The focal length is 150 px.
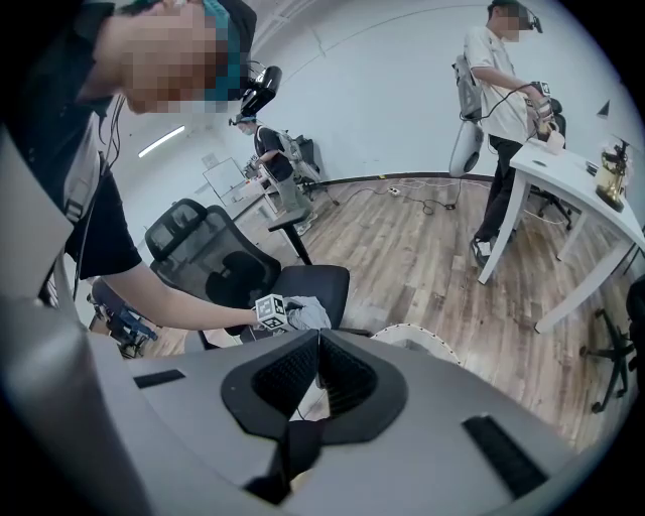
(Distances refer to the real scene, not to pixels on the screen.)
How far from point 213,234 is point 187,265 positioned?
8.39 inches

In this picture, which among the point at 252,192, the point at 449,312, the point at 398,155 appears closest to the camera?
the point at 449,312

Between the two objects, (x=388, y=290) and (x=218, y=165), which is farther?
(x=218, y=165)

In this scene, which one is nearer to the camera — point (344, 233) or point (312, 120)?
point (344, 233)

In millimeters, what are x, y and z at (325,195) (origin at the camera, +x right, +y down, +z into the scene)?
(54, -1146, 2711)

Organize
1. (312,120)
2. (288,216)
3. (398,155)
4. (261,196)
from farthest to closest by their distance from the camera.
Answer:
1. (312,120)
2. (398,155)
3. (261,196)
4. (288,216)

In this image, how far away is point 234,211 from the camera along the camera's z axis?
49.39 inches

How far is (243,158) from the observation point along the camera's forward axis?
3.812 m

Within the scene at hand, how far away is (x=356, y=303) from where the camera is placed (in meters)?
1.036

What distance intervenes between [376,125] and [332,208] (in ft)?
4.601

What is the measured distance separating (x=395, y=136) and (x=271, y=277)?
239.6 cm

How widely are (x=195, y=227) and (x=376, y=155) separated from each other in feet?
8.298

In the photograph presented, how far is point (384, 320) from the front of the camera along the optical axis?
2.865 ft

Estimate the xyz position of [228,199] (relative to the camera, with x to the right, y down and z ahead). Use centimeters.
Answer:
(-299.2, -184.4, 426.0)

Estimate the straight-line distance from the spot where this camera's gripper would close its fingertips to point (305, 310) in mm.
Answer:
484

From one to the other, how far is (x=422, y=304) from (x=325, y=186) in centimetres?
287.5

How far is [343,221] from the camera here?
72.63 inches

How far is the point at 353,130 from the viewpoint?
194.6cm

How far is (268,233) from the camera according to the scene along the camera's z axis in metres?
2.524

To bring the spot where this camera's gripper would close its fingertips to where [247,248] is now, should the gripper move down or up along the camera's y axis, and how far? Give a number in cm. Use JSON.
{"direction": "up", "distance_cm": 10.1}

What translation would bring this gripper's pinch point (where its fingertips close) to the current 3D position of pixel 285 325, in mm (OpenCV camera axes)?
(-111, 168, 357)

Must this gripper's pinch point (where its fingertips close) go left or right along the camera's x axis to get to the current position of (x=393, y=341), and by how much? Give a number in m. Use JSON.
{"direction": "right", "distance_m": 0.296}

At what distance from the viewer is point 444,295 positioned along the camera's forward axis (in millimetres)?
798

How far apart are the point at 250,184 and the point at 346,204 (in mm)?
2212

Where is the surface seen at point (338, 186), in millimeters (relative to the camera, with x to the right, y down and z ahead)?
(302, -1321, 2729)

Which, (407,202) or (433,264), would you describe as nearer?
(433,264)

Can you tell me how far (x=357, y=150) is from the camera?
218.0cm
